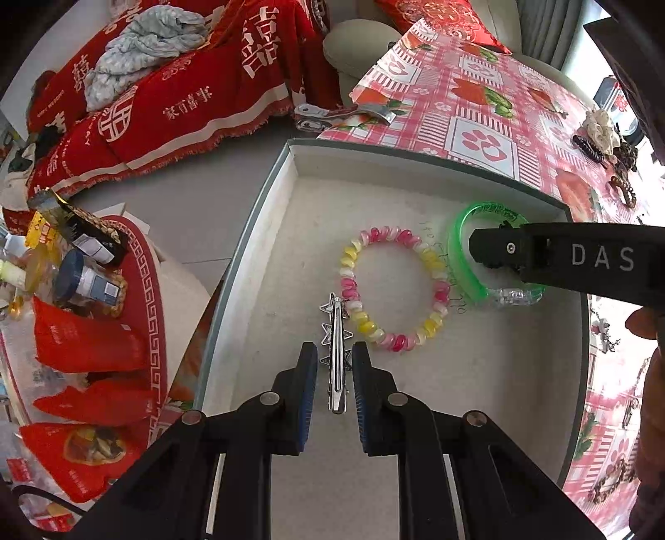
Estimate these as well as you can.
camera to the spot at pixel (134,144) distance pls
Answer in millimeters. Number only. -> 730
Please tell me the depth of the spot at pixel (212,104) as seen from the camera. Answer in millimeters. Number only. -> 674
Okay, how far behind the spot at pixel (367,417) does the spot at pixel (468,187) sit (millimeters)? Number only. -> 77
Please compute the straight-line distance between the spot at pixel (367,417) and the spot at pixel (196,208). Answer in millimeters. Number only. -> 1010
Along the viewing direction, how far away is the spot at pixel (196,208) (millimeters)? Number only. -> 854
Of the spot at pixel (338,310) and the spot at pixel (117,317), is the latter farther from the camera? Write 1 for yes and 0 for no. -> 1
